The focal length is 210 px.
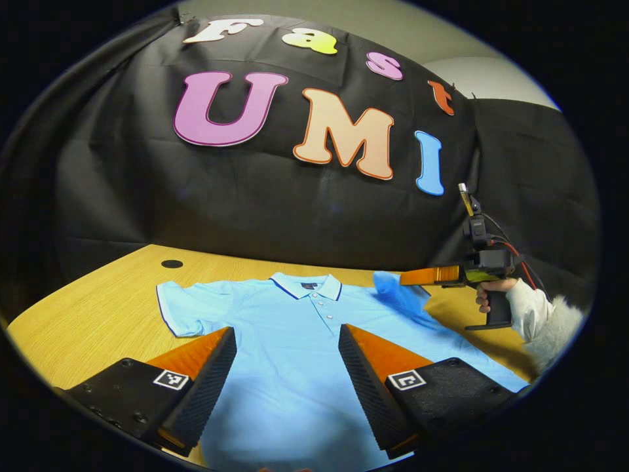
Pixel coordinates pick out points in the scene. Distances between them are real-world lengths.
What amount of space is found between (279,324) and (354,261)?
0.418 meters

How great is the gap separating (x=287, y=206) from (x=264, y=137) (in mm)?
226

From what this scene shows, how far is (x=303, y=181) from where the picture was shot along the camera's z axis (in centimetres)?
55.4

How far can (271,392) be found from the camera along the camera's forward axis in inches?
5.31

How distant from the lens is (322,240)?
0.608 m

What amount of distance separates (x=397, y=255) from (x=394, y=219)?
14.3 cm

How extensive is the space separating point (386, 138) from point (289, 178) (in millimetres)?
353

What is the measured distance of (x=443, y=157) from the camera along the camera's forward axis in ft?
2.099

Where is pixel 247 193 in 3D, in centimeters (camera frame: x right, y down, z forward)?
(-17.6, -13.1, 52.5)

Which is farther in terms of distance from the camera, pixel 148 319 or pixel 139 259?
pixel 139 259

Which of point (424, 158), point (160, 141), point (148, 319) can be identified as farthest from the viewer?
point (424, 158)

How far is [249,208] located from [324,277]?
0.285 meters

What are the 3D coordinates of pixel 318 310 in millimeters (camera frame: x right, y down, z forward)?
(8, 143, 337)

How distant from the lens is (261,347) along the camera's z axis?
20.7 centimetres

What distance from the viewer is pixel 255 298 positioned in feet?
1.142

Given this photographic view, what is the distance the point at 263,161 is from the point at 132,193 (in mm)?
400

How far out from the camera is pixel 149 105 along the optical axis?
34.7 centimetres

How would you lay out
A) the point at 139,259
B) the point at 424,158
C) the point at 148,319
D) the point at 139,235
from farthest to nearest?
1. the point at 424,158
2. the point at 139,235
3. the point at 139,259
4. the point at 148,319

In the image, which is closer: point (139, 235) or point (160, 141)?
point (160, 141)

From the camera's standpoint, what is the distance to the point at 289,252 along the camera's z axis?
1.952ft

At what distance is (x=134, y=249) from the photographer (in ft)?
1.484

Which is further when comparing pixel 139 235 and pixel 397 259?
pixel 397 259

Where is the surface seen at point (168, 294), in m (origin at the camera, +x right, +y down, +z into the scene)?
(-0.232, 0.107, 0.264)
